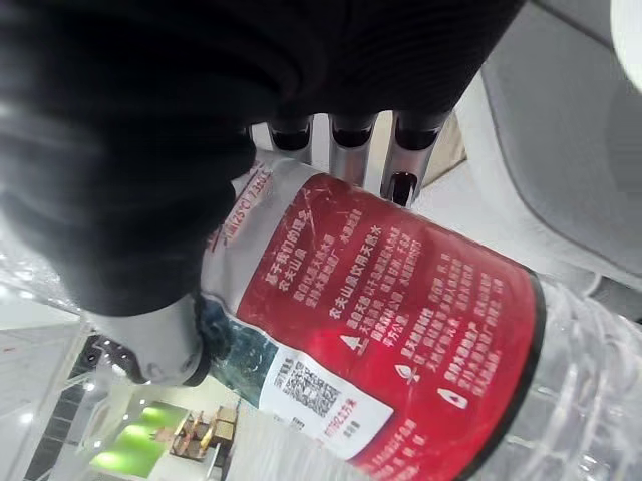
Estimate how far from the lens pixel (524, 275) is. Use inches. -> 3.5 inches
Report the depth value at pixel (601, 187). Use inches. -> 14.9 inches
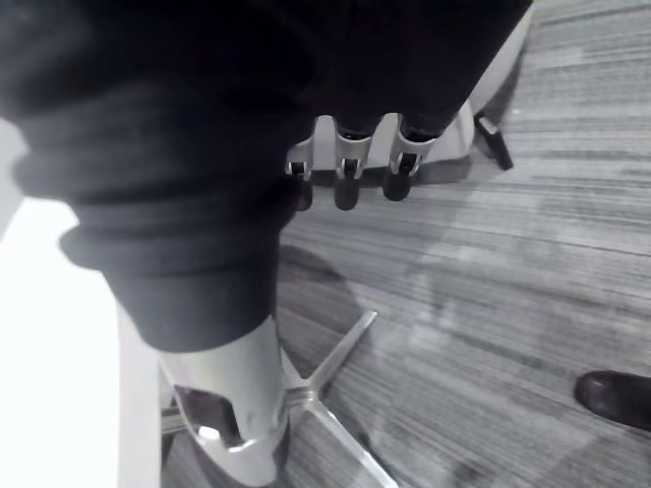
Estimate how far from the lens pixel (609, 312) is. Use inches. -> 17.9 inches
Report the depth value at pixel (403, 48). Use inches. -> 2.1 inches
